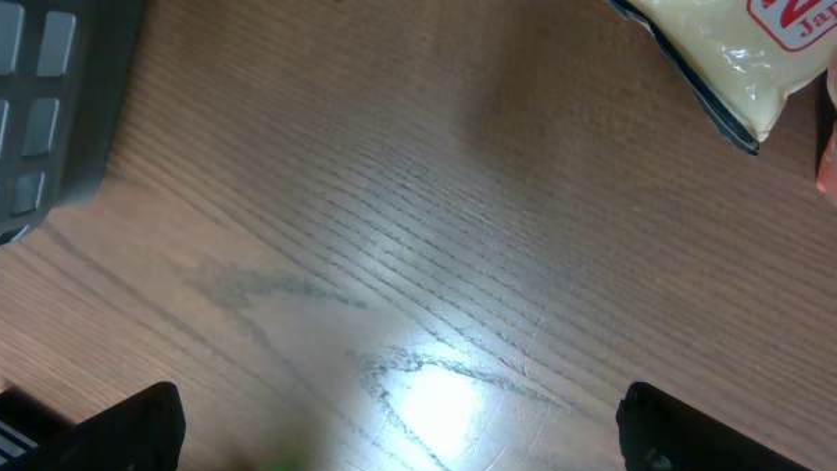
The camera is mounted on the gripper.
Input: Tell me the along-axis distance from the gripper's tips to the snack bag at (748,47). Give it in inches. Digits only.
Output: 2.8
Input: As viewed from the wrist camera, by how much is the snack bag at (748,47) above or below the gripper's line (inches)?
Output: 2.7 up
Input: How far is the snack bag at (748,47) displaced sideways from the gripper fingers (inches)?
Output: 4.1 right
